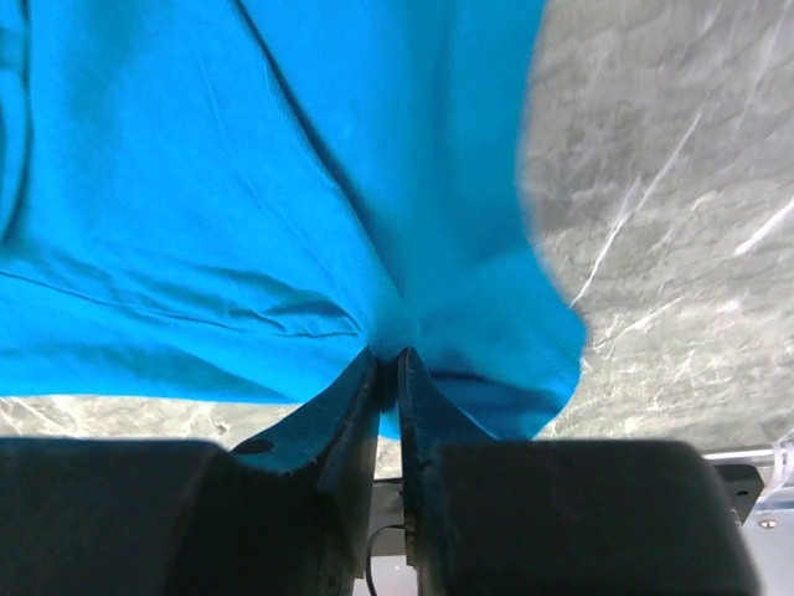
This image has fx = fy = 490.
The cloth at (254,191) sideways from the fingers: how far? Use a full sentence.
The off-center distance of the cloth from the gripper centerline is 1.6 inches left.
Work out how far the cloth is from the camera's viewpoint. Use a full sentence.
The range from the camera to the cloth is 5.9 inches.
